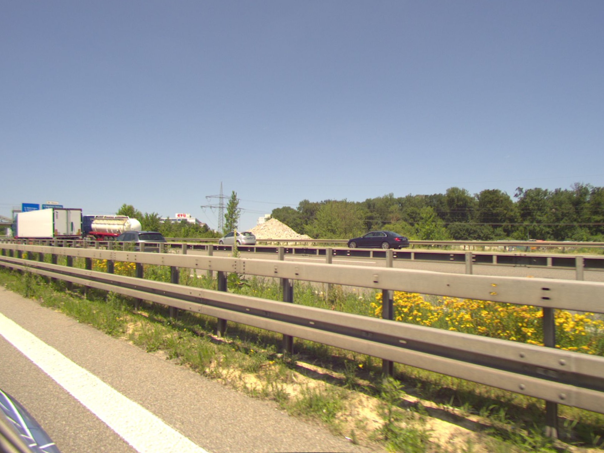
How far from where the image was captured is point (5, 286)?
10.5 m

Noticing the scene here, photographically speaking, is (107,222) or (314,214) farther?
(314,214)

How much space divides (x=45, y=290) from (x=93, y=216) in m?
39.3

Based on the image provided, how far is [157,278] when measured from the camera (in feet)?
33.1

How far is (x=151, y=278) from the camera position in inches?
441

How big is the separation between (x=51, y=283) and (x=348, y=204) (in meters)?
65.2

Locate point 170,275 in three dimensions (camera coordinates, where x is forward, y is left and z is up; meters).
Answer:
(10.30, 3.53, -1.27)

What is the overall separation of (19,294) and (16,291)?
622 millimetres

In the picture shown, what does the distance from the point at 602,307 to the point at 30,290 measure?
10.7 m

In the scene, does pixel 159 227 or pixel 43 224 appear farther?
pixel 159 227

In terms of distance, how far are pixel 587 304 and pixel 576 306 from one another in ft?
0.22

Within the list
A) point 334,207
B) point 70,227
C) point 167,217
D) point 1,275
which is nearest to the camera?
point 1,275

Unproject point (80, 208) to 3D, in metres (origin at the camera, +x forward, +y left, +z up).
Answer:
(38.47, 22.16, 1.77)

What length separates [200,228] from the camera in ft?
206

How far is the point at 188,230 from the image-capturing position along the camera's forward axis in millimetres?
66789

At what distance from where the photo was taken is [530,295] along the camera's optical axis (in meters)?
2.51

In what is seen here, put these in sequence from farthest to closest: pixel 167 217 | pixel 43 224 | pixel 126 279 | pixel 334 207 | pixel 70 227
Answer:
pixel 167 217, pixel 334 207, pixel 43 224, pixel 70 227, pixel 126 279

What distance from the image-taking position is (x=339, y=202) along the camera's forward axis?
71016mm

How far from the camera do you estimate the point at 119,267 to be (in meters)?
11.3

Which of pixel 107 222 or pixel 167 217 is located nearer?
pixel 107 222

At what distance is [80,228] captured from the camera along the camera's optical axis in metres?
38.4

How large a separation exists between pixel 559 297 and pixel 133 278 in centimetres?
1117

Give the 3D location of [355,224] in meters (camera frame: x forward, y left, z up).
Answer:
(73.32, -10.60, 0.34)
